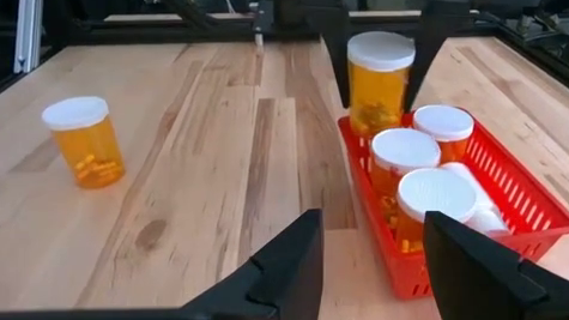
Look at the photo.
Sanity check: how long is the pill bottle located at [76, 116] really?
That's around 7.4 centimeters.

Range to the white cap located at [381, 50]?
The white cap located at [381, 50] sits about 25.2 centimeters away.

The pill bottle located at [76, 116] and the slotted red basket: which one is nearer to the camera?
The slotted red basket is in front.

